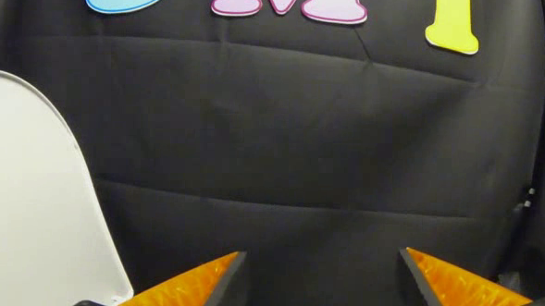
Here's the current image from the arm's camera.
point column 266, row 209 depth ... 67.3 cm
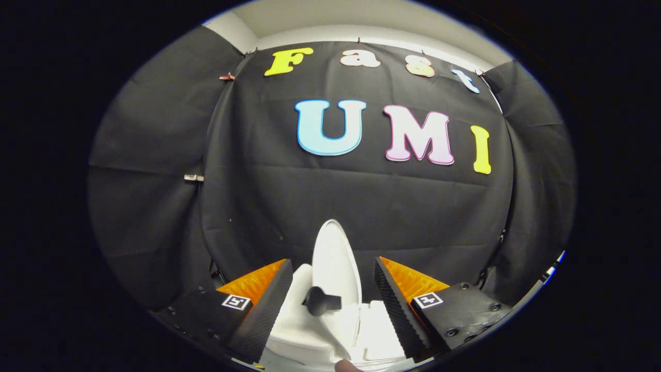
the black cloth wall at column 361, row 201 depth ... 73.1 cm
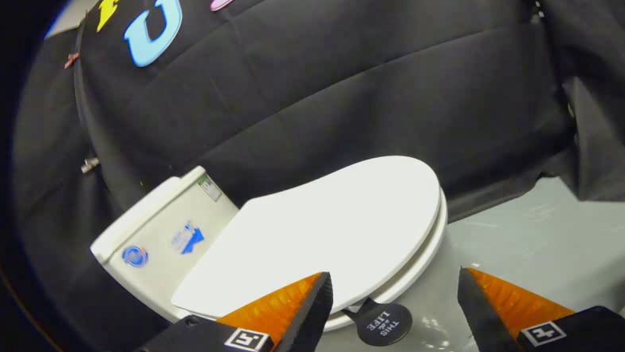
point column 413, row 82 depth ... 64.5 cm
